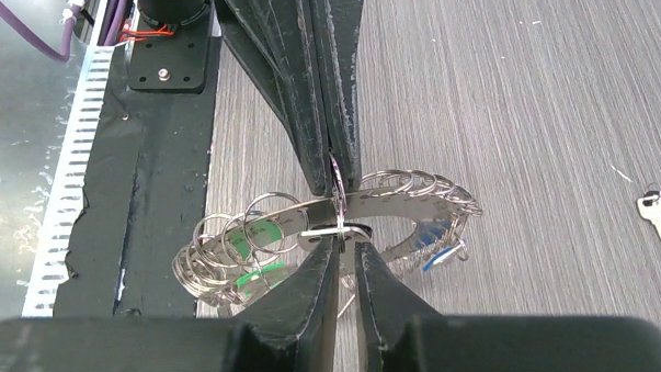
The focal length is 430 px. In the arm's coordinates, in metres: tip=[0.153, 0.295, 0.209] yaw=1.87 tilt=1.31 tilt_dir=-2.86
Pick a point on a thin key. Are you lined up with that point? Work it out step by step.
Thin key: pixel (653, 213)
Going straight down, the gripper lands at: (344, 250)
Offset right in the image ≈ 0.280 m
Offset up in the image ≈ 0.102 m
Image right, in the arm's axes = (cos(yaw), sin(yaw)) = (cos(1.87), sin(1.87)) = (-0.295, 0.956)
Image up, in the arm's axes = (-sin(yaw), cos(yaw)) = (-0.956, -0.295)
Move = offset right × image right + offset up × image up = 0.280 × (-0.295, 0.956) + 0.102 × (-0.956, -0.295) = (-0.180, 0.238) m
New position = tip + move = (0.153, 0.295) + (-0.180, 0.238) = (-0.027, 0.533) m
Length of the move = √((-0.180)² + 0.238²) = 0.298 m
Lined up (within 0.02 m)? 0.298 ≥ 0.02, so no
